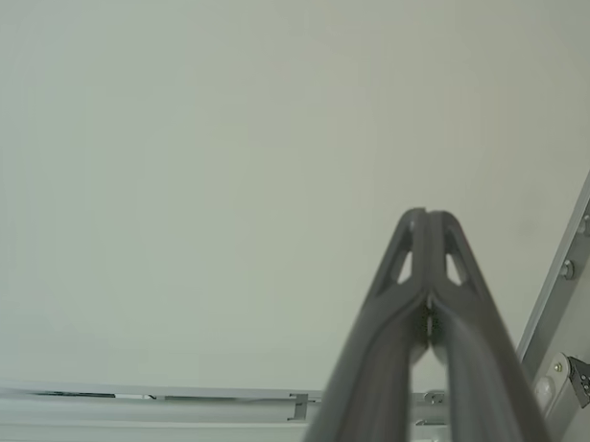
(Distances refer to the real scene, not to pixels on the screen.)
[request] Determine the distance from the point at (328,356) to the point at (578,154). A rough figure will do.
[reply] Approximately 0.55 metres.
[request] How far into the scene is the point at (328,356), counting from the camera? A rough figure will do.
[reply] Approximately 0.88 metres.
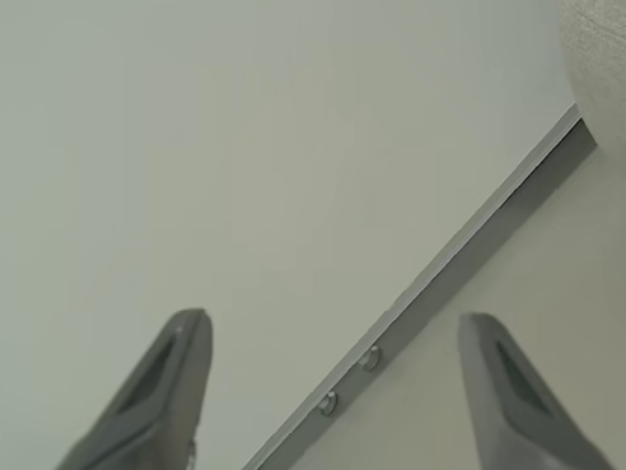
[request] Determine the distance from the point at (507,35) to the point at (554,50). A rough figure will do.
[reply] Approximately 0.06 metres.
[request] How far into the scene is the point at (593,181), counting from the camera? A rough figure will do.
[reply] Approximately 0.71 metres.
